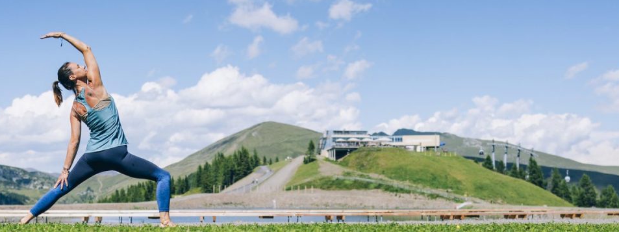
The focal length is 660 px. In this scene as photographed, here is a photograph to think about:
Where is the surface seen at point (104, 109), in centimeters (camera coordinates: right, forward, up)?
(-412, 1327, 13)

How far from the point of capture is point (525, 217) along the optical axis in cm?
3857

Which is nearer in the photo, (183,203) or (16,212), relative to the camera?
(16,212)

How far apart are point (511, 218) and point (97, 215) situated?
22685mm

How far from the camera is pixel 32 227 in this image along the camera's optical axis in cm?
1347

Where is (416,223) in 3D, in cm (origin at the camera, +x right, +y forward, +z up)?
(289, 1812, -291)

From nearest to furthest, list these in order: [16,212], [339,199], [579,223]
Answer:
1. [579,223]
2. [16,212]
3. [339,199]

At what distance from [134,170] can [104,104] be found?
147cm

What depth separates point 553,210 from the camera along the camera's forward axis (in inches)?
1273

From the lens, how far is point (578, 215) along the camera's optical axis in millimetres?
32584

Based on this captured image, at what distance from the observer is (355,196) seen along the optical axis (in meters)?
77.6

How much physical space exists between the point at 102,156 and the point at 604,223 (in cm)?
1441

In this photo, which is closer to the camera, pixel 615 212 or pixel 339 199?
pixel 615 212

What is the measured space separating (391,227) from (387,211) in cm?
1444

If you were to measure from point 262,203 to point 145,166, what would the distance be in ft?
190

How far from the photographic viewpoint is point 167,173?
13441 mm

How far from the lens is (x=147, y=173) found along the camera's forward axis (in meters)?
13.7

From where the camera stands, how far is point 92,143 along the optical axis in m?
13.3

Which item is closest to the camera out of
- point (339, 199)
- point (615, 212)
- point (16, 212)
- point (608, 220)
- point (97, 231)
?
point (97, 231)

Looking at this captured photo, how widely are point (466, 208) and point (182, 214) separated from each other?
4922cm

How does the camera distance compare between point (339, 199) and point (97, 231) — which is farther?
point (339, 199)

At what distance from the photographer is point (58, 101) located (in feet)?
44.9

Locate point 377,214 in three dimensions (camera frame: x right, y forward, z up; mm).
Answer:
(2615, 25965, -3806)
